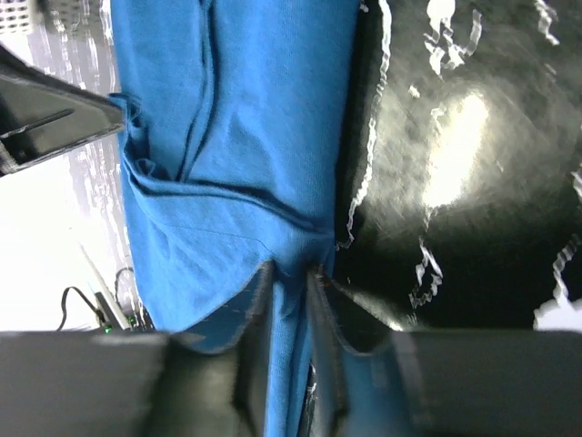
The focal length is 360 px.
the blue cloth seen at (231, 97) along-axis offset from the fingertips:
0.064 m.
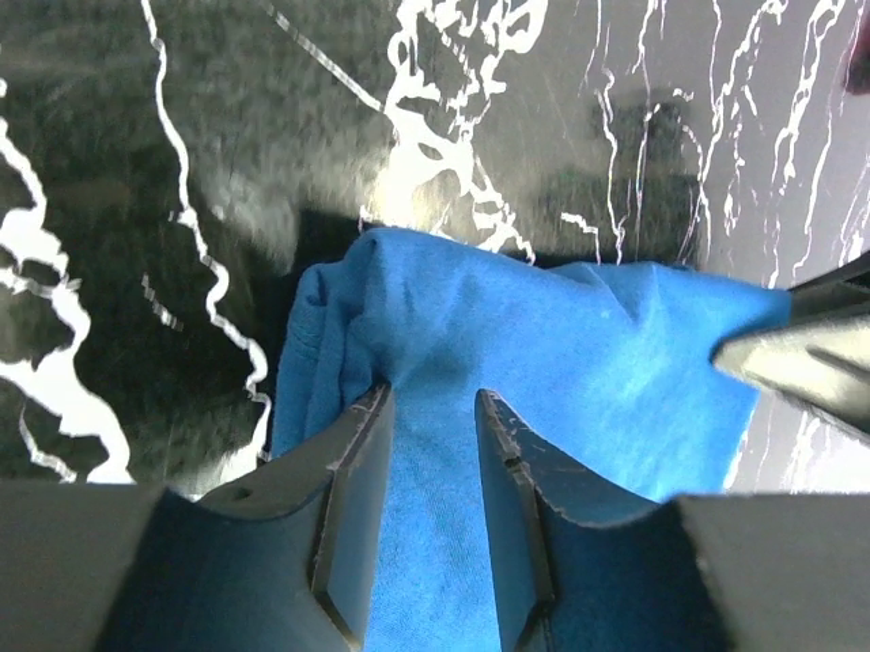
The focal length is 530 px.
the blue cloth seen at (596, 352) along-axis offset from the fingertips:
0.026 m.
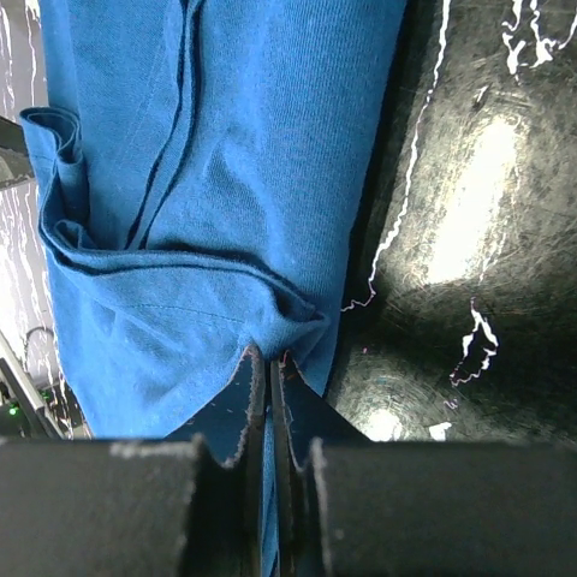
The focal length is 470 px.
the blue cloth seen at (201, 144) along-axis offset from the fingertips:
0.058 m.
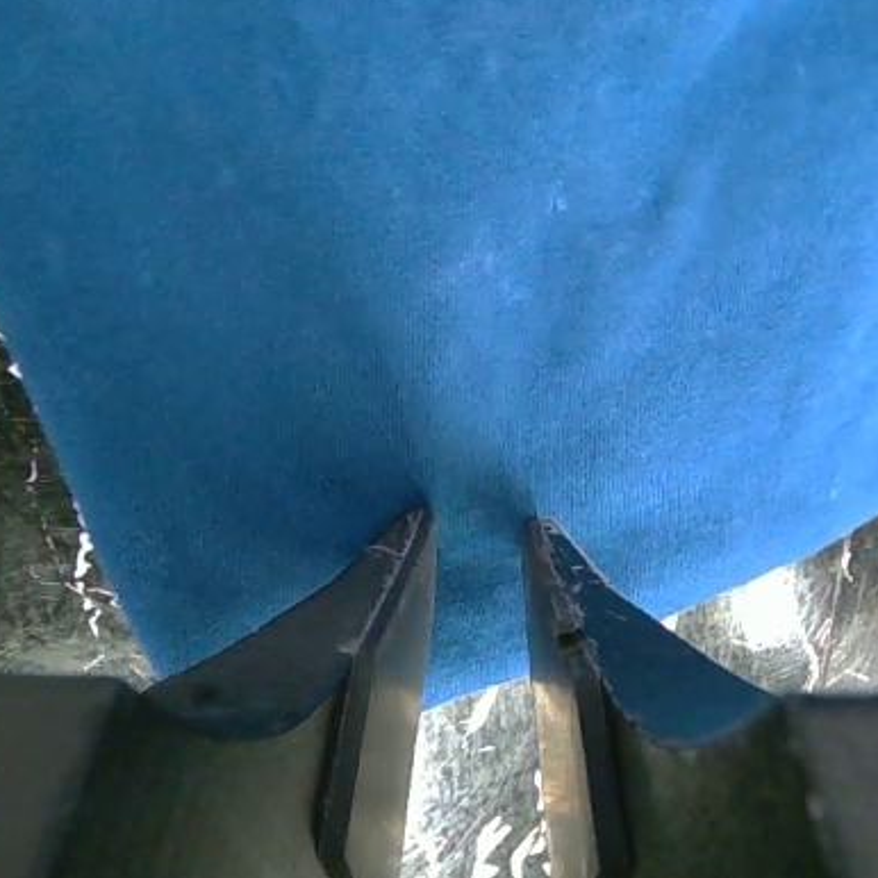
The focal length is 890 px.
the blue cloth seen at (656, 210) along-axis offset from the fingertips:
0.031 m.
